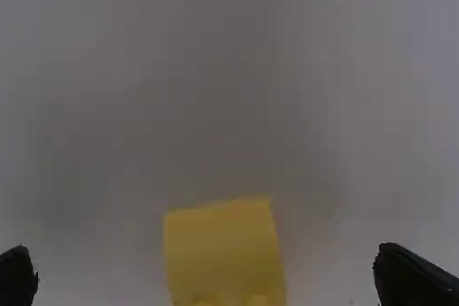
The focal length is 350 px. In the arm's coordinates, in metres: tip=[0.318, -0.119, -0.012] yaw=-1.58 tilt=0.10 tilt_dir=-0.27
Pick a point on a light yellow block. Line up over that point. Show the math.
Light yellow block: at (221, 251)
Where the gripper would land: (206, 254)
Error right in the picture ~ 0.004 m
Error up in the picture ~ 0.000 m
Picture right, in the arm's axes = (cos(yaw), sin(yaw)) = (cos(-1.58), sin(-1.58)) = (-0.009, -1.000)
Picture up, in the arm's axes = (-sin(yaw), cos(yaw)) = (1.000, -0.009)
Move = error right * picture right + error up * picture up = 0.004 * (-0.009, -1.000) + 0.000 * (1.000, -0.009) = (0.000, -0.004) m
Target = tip + move = (0.318, -0.119) + (0.000, -0.004) = (0.318, -0.123) m
Distance to move = sqrt(0.000**2 + (-0.004)**2) = 0.004 m
Lined up before the move (within 0.02 m)? 0.004 < 0.02, so yes
